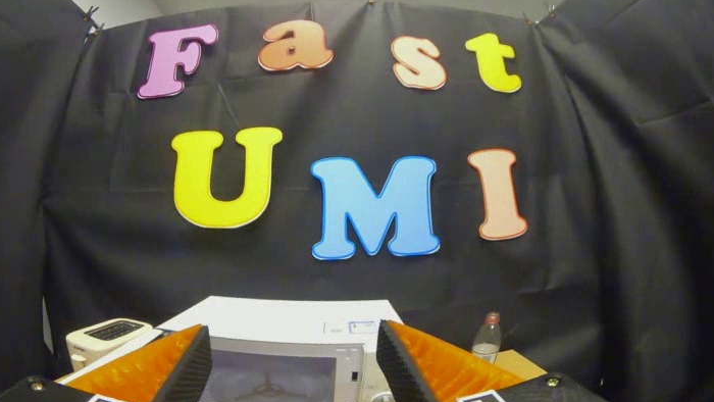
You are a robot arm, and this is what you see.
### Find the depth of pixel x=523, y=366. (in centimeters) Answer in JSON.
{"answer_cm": 67.6}

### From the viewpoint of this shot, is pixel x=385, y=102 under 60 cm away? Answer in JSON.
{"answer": false}

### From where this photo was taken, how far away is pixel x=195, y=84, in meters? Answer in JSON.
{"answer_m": 0.850}

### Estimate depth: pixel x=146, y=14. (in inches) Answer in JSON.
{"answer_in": 64.1}

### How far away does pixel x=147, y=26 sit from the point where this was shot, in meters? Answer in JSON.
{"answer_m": 0.861}

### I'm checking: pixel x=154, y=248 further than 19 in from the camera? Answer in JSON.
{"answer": true}

